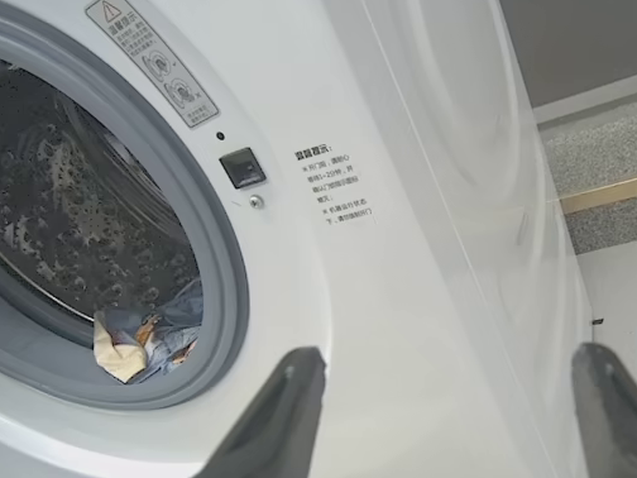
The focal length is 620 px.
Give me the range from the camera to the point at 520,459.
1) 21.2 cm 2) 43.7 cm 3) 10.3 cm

2)

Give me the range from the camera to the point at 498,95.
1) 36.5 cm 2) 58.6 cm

2)

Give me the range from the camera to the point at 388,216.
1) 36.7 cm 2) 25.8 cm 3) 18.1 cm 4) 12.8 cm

1)

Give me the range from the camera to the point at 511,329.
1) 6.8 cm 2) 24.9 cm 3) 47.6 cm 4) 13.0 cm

3)

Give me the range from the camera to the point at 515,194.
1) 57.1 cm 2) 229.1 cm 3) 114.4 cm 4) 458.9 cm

1)

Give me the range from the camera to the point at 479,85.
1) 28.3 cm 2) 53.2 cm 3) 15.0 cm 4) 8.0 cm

2)

